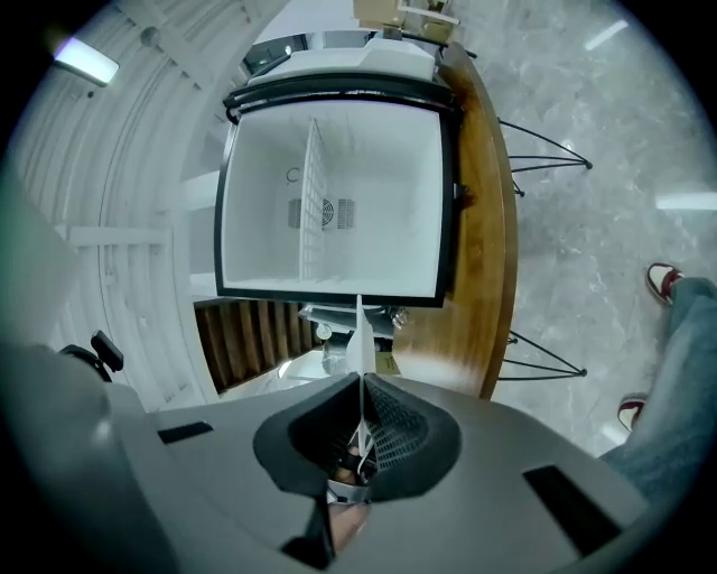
<question>Who's closer to the camera, the surface at (x=224, y=174) or the surface at (x=261, y=361)?</question>
<answer>surface at (x=224, y=174)</answer>
<question>Depth-wise, the surface at (x=263, y=316) or the surface at (x=235, y=334): which comes first?</question>
<answer>surface at (x=235, y=334)</answer>
<question>I want to know how far the surface at (x=278, y=339) is from the camera. [m] Round it. Just the number.</question>
<answer>3.1</answer>
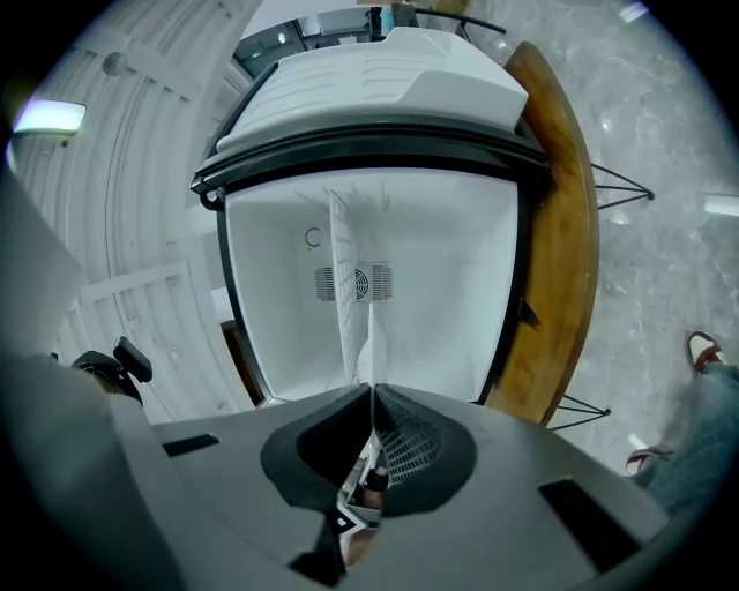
<question>Who's closer to the camera, the surface at (x=239, y=399) or the surface at (x=211, y=314)?</question>
<answer>surface at (x=211, y=314)</answer>
<question>Depth-wise, the surface at (x=246, y=401) or the surface at (x=208, y=335): which comes first?</question>
<answer>surface at (x=208, y=335)</answer>
<question>I want to know how far the surface at (x=216, y=388) is from the camera. [m] Round it. Just the number.</question>
<answer>1.8</answer>
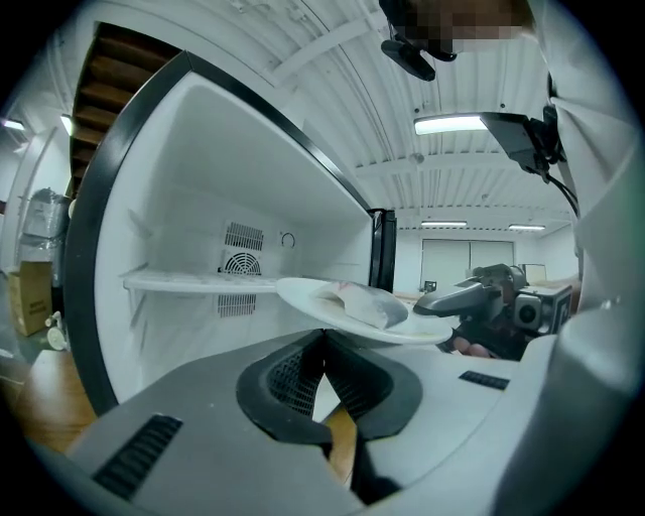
<question>Who's closer to the camera, the surface at (x=333, y=232) or the surface at (x=392, y=124)?</question>
<answer>surface at (x=333, y=232)</answer>
<question>Depth-wise, the surface at (x=345, y=170) or the surface at (x=311, y=230): which comes first?</question>
<answer>surface at (x=311, y=230)</answer>
<question>I want to know how far the surface at (x=360, y=177) is from the camera. [m] Round it. Just the number.</question>
<answer>3.2</answer>
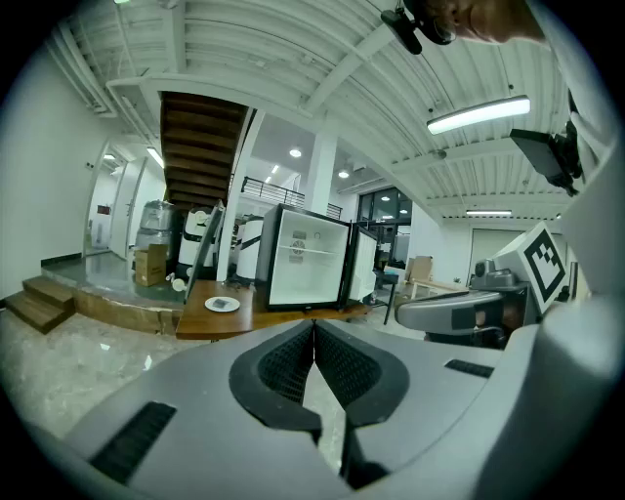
<question>Who's closer to the camera, the surface at (x=198, y=324) or the wooden staircase @ (x=200, y=146)?</question>
<answer>surface at (x=198, y=324)</answer>
<question>Depth-wise, the surface at (x=361, y=114) or the surface at (x=446, y=193): which comes first?</question>
<answer>surface at (x=361, y=114)</answer>
<question>I want to know how far the surface at (x=207, y=157) is from the camera. [m] Round it. Just the number.</question>
<answer>2.2</answer>
